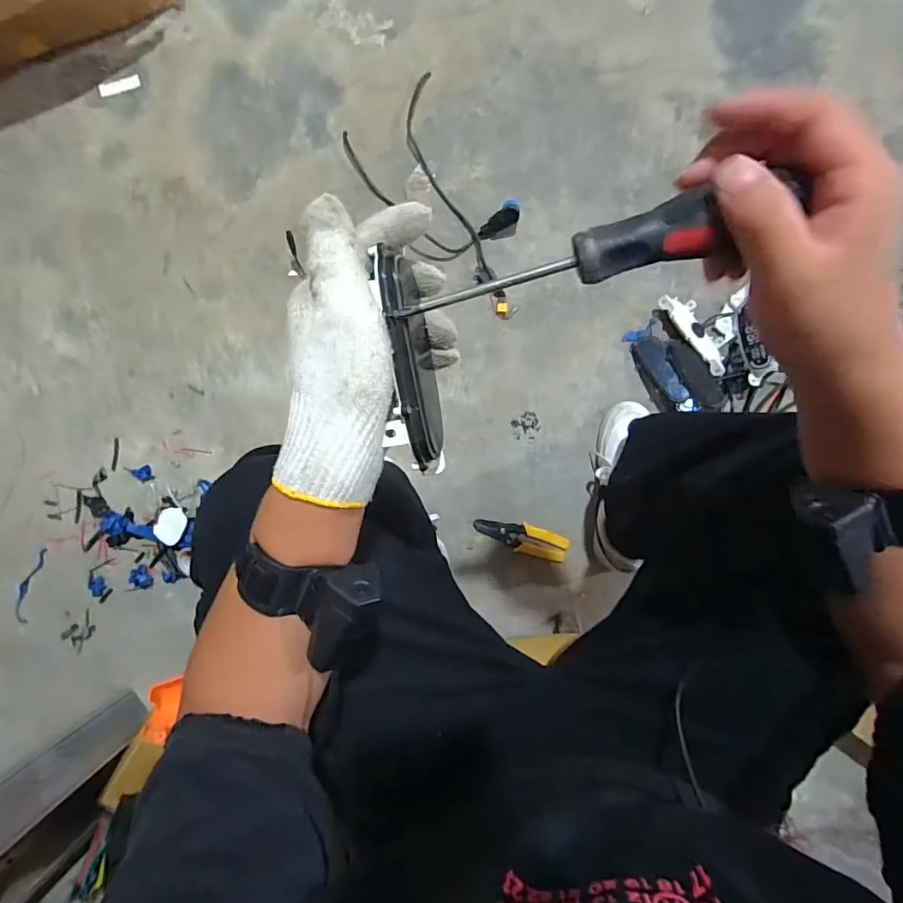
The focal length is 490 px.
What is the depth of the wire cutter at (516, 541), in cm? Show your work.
Opposite edges: (472, 523), (567, 552)
Real size parallel to the image plane ≈ 17.1 cm
Apparent size = sqrt((567 - 472)^2 + (552 - 523)^2) = 99 px
Depth = focal length * real size / apparent size = 490 * 17.1 / 99 = 84.6 cm
